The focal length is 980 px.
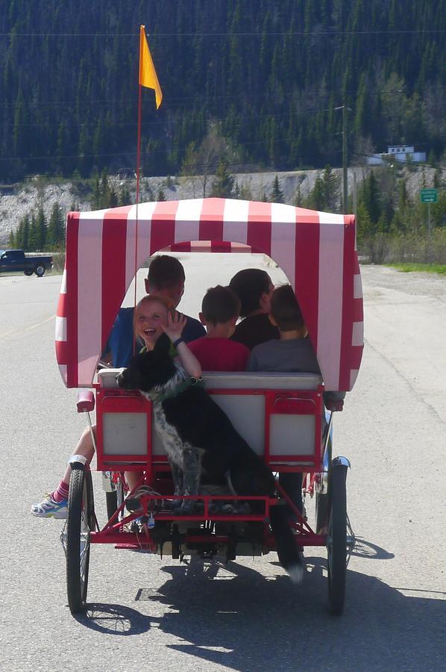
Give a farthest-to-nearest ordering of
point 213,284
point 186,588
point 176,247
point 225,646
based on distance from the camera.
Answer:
1. point 213,284
2. point 176,247
3. point 186,588
4. point 225,646

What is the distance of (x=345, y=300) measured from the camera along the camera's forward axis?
4668 millimetres

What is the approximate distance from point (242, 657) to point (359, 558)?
5.17 feet

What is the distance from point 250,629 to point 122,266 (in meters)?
1.79

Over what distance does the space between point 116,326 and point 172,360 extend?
795 millimetres

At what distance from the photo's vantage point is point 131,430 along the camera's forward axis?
15.2ft

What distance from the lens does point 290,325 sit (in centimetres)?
499

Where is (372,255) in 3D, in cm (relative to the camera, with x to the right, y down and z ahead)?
(945, -507, 6200)

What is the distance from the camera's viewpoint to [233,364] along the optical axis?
491cm

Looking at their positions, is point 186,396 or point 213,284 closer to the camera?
point 186,396

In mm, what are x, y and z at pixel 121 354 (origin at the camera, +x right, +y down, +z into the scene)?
(-537, 96, 5180)

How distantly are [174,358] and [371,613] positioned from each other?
156cm

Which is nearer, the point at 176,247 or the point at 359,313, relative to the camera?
the point at 359,313

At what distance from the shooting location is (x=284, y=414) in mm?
4602

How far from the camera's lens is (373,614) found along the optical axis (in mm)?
4738

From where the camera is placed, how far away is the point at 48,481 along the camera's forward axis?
714 centimetres

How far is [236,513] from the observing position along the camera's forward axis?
178 inches

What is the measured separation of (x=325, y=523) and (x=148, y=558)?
1205 millimetres

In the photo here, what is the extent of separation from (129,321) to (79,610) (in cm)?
149

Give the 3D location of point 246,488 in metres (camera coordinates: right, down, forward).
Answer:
(0.11, 0.70, 4.50)

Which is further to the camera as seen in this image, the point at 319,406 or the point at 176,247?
the point at 176,247

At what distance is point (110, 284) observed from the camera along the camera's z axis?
15.3 ft

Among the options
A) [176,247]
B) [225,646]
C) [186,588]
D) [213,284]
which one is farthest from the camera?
[213,284]
